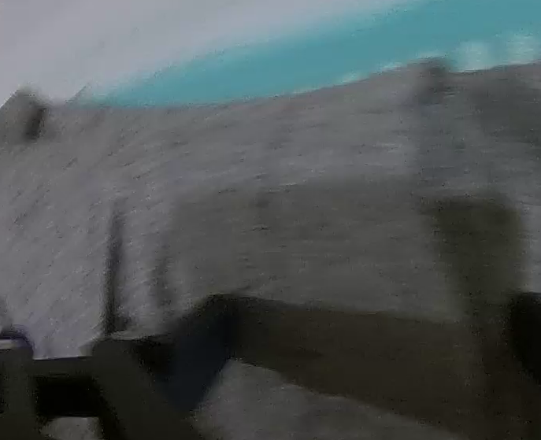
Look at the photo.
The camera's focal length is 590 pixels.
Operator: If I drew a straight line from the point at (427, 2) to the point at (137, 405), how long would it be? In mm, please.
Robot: Estimated: 181 mm.
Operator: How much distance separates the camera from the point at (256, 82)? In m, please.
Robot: Its depth is about 0.235 m.
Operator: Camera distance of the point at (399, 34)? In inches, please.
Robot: Maybe 8.0 in.
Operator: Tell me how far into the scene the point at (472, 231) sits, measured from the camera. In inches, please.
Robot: It's about 5.5 in away.
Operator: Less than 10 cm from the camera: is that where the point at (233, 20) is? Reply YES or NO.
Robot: NO
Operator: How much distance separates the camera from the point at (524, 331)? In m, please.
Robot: The point at (524, 331) sits about 0.114 m away.
